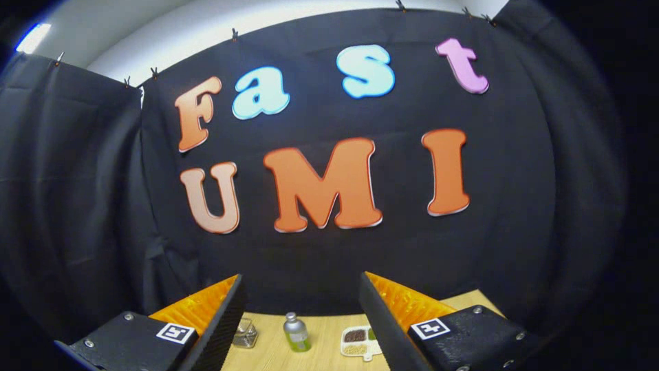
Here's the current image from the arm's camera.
> If I'm looking through this camera, how far away is the point at (322, 354), in m? Leave out the unit.
0.485
> distance camera the point at (147, 215)
In m, please. Leave out the unit.
0.857
> what is distance of the point at (357, 87) to the camera
In m, please. Leave out the unit.
0.642
